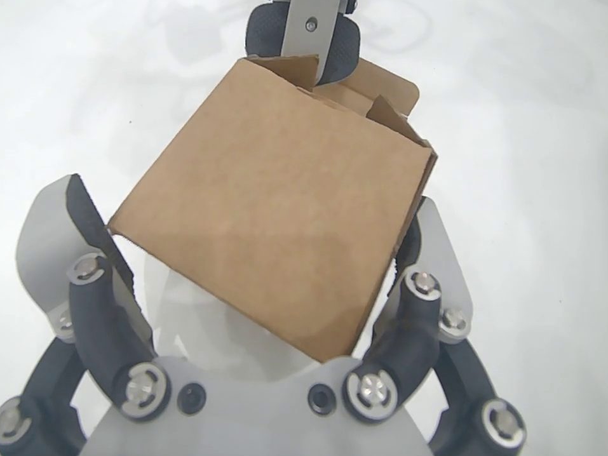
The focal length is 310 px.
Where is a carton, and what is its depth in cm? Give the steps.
Pixel: (279, 201)
Endpoints: (193, 114), (398, 244)
Size in pixels = √((398 - 193)² + (244 - 114)²) = 243 px
Actual size ≈ 8.4 cm
Distance = focal length × actual size / size in pixels = 310 × 8.4 / 243 = 10.7 cm
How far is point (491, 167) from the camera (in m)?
0.195
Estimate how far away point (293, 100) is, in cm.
11.5
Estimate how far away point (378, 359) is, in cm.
6.7
